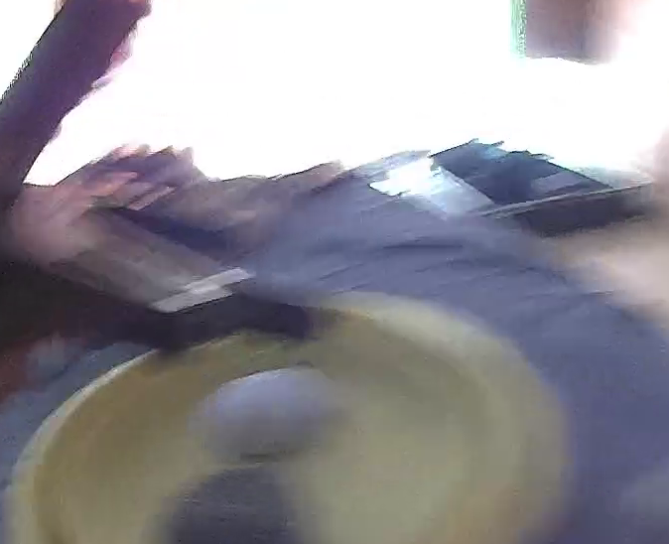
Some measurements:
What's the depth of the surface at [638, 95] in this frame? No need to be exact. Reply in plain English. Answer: I'd estimate 7 feet.
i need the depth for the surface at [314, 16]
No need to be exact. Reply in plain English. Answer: The surface at [314, 16] sits about 8 feet away.
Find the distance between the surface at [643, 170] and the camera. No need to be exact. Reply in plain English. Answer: About 7 feet from the camera.
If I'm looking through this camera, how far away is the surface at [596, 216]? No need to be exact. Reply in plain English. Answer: Approximately 6 feet.
